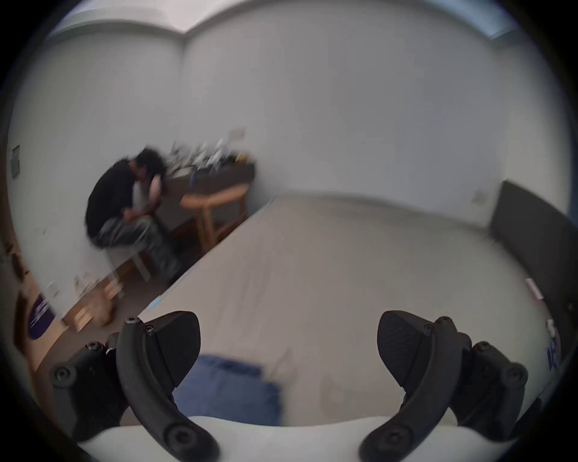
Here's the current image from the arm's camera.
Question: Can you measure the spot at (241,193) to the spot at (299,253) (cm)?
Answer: 56.9

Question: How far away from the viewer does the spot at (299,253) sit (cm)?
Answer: 68.4

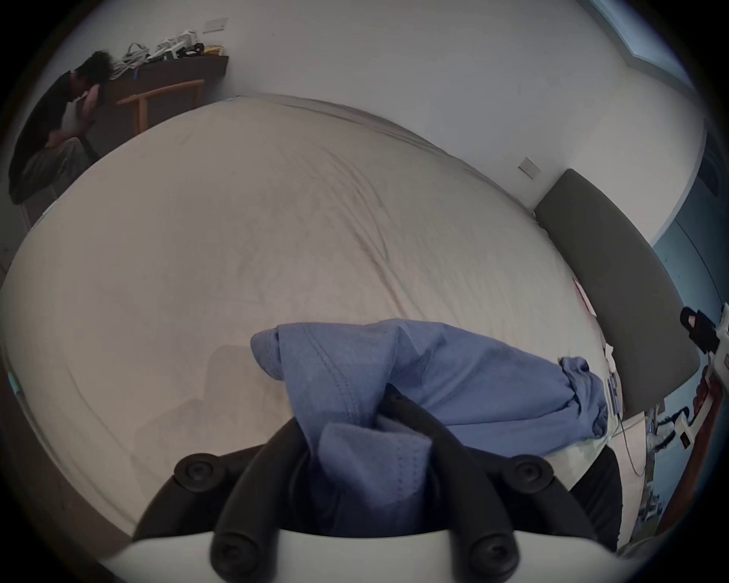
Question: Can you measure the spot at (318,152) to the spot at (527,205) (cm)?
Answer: 162.0

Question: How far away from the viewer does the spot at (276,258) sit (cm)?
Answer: 20.4

